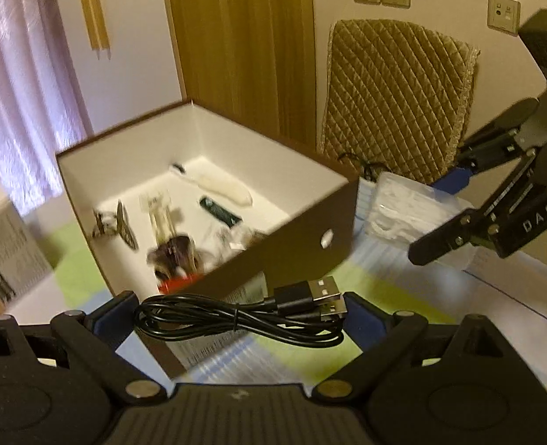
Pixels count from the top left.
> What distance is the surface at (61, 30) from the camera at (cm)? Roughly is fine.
94
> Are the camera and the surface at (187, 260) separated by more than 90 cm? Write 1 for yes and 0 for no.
0
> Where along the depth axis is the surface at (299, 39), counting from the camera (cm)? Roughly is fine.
86
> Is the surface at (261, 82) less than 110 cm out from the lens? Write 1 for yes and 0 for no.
1
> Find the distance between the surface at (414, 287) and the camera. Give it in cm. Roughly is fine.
35
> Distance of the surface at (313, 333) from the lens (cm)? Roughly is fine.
14
